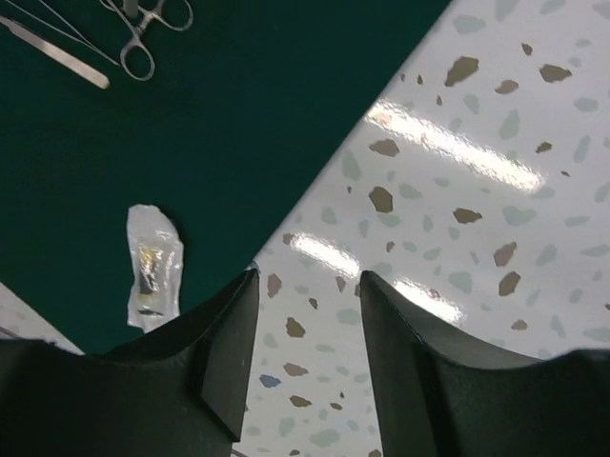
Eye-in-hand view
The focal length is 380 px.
Quick check: how far is the surface at column 197, row 327 from the surface at column 575, row 264?
0.278 m

I'm trying to figure out if the surface at column 226, row 199 or the surface at column 197, row 327 is closer to the camera. Which?
the surface at column 197, row 327

Checking: how far is the surface at column 226, row 199 from the surface at column 594, row 342?
0.297 m

Tell me the distance from the viewpoint to the surface at column 575, row 264.
0.265 m

